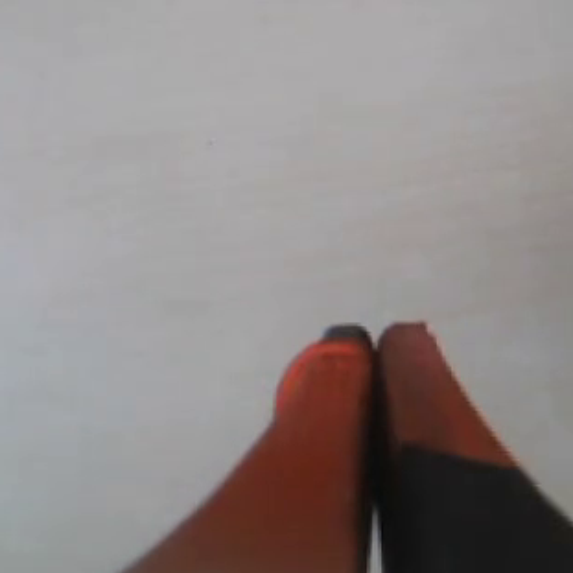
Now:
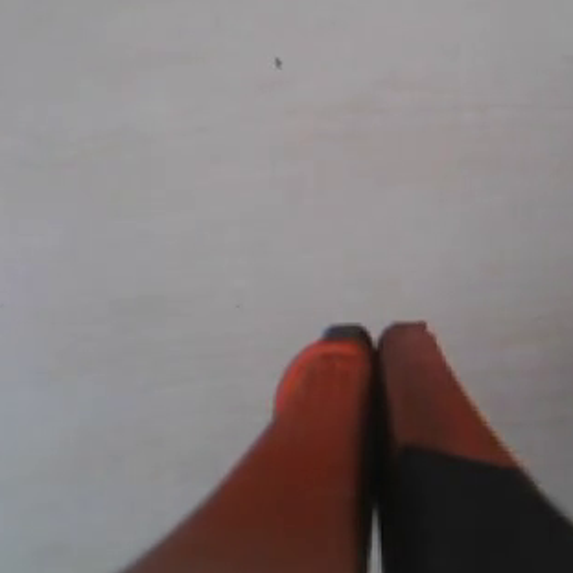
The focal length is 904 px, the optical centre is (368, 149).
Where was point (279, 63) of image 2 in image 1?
out of view
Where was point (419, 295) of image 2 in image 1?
[408, 128]
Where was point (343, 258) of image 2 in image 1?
[325, 92]
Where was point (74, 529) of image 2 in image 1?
[64, 377]
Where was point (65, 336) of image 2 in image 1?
[36, 185]
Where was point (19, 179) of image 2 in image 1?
out of view
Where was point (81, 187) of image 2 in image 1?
[38, 27]
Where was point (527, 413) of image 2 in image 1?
[527, 244]
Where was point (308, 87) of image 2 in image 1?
out of view
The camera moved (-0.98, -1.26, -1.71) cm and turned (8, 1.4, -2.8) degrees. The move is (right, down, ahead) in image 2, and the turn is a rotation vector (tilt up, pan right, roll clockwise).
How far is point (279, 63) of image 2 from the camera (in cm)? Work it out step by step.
Match in image 1: out of view, so can't triangulate
Estimated depth ≈ 25.2 cm
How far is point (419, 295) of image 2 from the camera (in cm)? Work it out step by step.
Match in image 1: (408, 128)
Lens distortion: small
Without the rotation = (408, 128) rotated by (-8, -1.4, 2.8) degrees = (384, 256)
Disparity in y = 256 - 295 = -39 px
Pixels from centre = 256 - 149 = 107 px
Depth = (focal length · move down - pixels from centre · move ahead) / disparity = (904 · (-1.26) - 107 · (-1.71)) / (-39) = (-1139.04 - (-182.97)) / (-39) = -956.07 / (-39) = 24.5 cm
